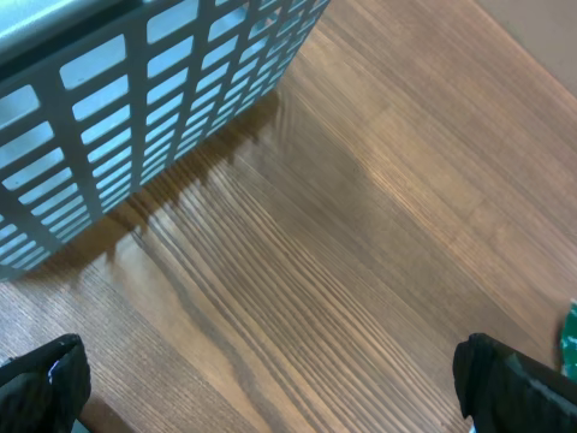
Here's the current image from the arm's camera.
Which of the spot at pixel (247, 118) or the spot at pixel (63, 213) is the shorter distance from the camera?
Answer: The spot at pixel (63, 213).
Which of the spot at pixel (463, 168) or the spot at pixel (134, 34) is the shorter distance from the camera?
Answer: The spot at pixel (134, 34).
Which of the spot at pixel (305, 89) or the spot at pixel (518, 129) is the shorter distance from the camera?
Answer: The spot at pixel (305, 89).
